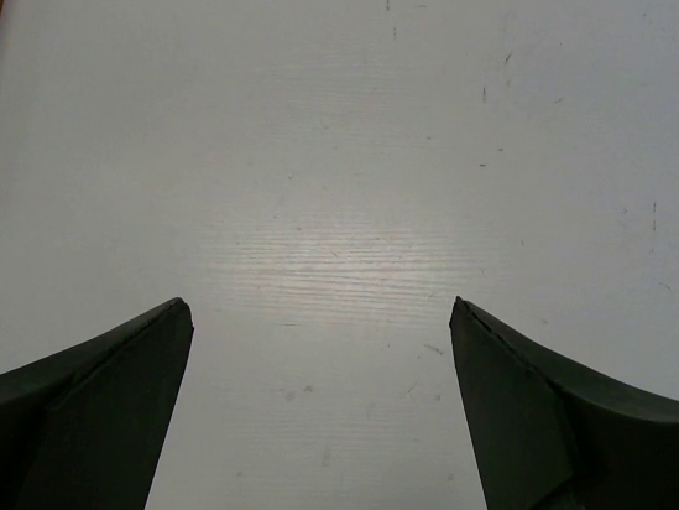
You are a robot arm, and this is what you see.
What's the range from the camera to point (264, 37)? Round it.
~18 inches

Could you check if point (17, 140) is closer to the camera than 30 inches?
yes

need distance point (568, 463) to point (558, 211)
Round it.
~14 inches

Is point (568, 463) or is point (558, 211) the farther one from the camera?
point (558, 211)

